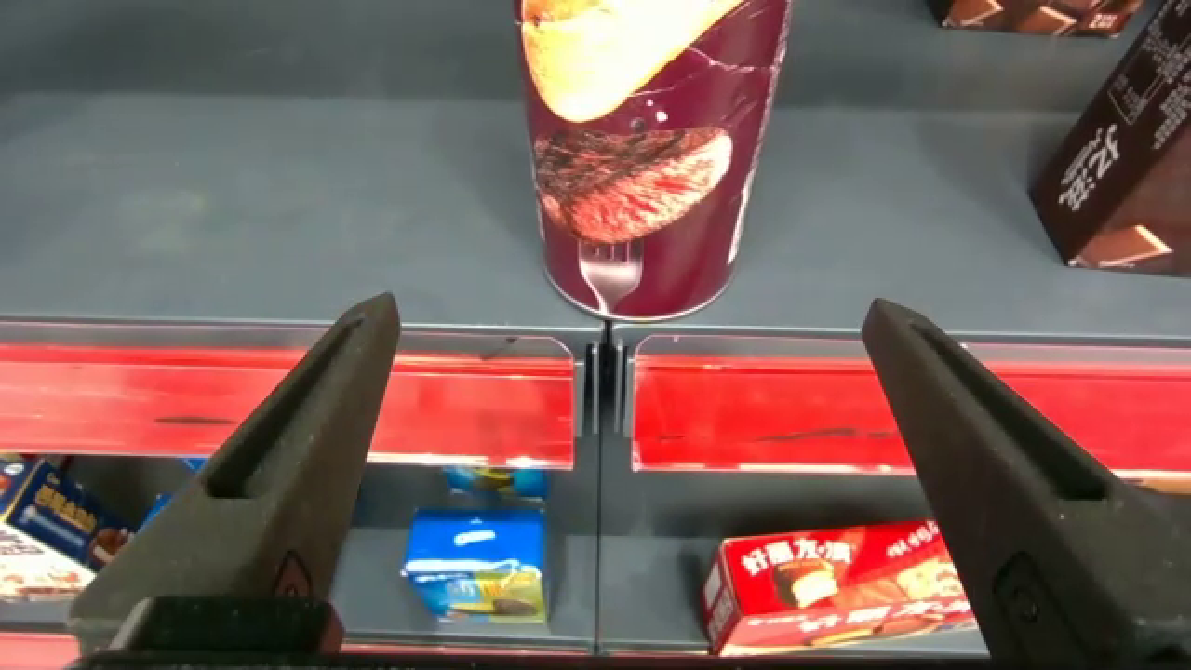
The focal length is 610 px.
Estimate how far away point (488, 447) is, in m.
0.203
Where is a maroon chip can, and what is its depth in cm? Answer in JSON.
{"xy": [652, 71], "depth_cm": 13.3}
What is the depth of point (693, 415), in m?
0.192
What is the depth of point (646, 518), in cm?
56.8
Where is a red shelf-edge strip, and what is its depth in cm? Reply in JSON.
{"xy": [734, 412], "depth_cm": 19.1}
